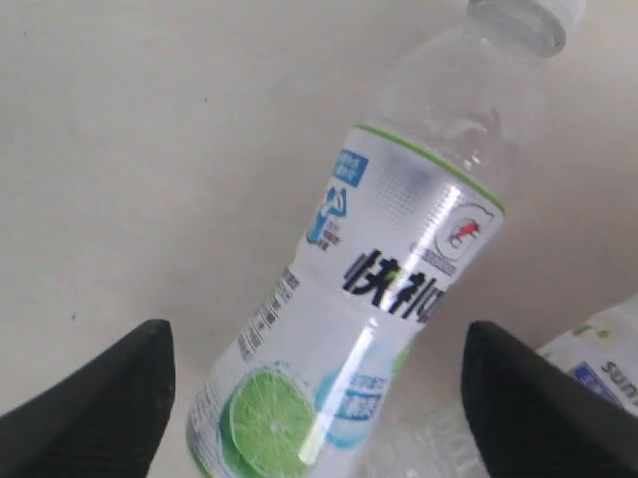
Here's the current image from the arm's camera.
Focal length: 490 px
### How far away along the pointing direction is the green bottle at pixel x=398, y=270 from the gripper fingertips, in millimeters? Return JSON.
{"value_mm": 57}

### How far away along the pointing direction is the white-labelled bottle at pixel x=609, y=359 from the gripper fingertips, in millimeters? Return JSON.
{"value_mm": 35}

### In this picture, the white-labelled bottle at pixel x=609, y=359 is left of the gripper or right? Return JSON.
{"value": "right"}

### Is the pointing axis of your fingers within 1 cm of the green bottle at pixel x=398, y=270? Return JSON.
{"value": false}

